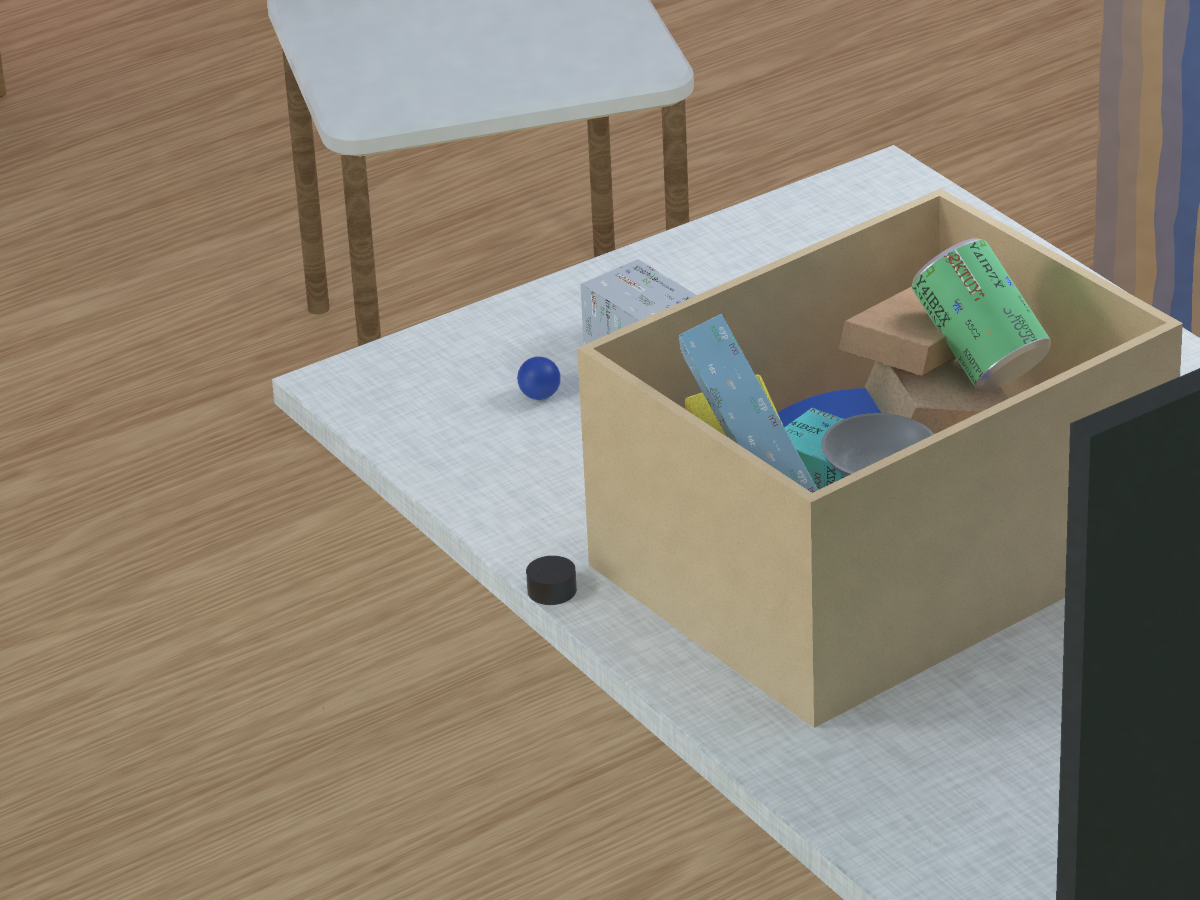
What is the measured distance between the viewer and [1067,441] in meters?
3.155

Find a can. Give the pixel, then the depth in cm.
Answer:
[981, 314], 319.2 cm

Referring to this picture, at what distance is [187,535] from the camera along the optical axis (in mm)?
4533

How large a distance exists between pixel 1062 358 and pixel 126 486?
1.630m

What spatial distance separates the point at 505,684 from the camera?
4264mm

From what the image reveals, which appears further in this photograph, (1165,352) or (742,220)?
(742,220)

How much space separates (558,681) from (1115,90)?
99.3 centimetres

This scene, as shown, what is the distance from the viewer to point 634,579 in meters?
3.257

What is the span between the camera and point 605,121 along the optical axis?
16.068 feet

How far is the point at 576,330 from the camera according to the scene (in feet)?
11.918

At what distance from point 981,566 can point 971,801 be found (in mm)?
224

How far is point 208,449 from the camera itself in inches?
184.47

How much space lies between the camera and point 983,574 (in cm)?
316.1

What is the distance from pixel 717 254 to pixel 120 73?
197.8 centimetres

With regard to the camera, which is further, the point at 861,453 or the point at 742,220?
the point at 742,220

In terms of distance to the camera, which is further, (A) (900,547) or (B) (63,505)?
(B) (63,505)

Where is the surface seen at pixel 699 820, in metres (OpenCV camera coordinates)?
(0.104, 0.389, 4.052)

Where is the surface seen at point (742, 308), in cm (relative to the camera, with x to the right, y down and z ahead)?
(12.1, -12.0, 328.0)
